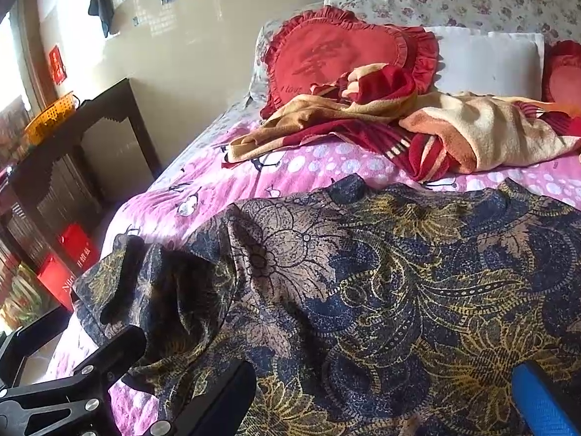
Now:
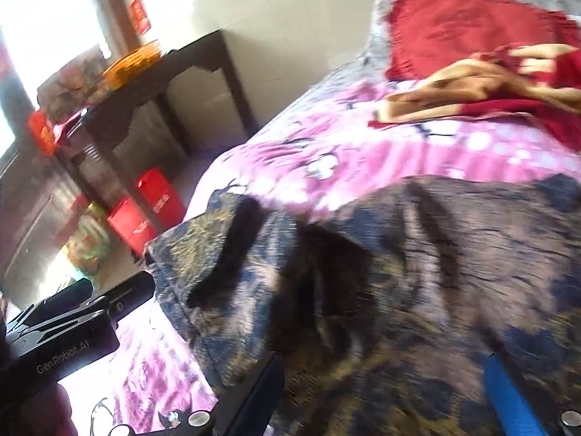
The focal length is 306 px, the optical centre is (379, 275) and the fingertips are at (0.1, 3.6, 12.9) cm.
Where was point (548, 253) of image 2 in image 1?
[325, 237]
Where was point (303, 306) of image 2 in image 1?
[171, 307]
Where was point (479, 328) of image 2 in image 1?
[283, 303]
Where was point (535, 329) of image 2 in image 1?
[325, 296]
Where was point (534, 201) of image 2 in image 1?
[319, 201]
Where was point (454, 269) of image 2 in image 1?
[264, 264]
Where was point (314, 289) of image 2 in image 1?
[177, 294]
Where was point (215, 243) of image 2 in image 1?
[116, 274]
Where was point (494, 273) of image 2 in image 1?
[291, 261]
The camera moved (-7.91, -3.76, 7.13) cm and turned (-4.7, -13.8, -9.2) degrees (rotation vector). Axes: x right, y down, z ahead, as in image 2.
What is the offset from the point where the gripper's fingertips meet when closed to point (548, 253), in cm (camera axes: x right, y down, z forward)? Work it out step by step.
Match in image 1: (325, 237)
Lens distortion: too large to triangulate
Estimated depth ≈ 16.3 cm
Right of the camera ≈ 10.1 cm
Down from the camera ≈ -1.3 cm
Offset = (right, down, depth) - fingertips = (10.1, -1.3, 16.3) - (0.1, 3.6, 12.9) = (10.0, -4.9, 3.4) cm
If I closed now, would that point be between the fingertips? no
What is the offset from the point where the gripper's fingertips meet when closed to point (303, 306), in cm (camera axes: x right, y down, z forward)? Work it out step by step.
Match in image 1: (171, 307)
Lens distortion: noticeable, but triangulation still works here
Corrected for the turn = (171, 307) rotated by (4.7, 13.8, 9.2) degrees = (265, 255)
Disparity in y = 255 - 306 = -51 px
Pixels from centre = 255 - 275 = -20 px
Depth = (focal length · move down - pixels from centre · move ahead) / disparity = (306 · (-3.76) - (-20) · 7.13) / (-51) = (-1150.56 - (-142.6)) / (-51) = -1007.96 / (-51) = 19.8 cm
Right of the camera ≈ -5.1 cm
Down from the camera ≈ 2.0 cm
Offset = (right, down, depth) - fingertips = (-5.1, 2.0, 19.8) - (0.1, 3.6, 12.9) = (-5.2, -1.6, 6.9) cm
If I closed now, would that point be between the fingertips? no
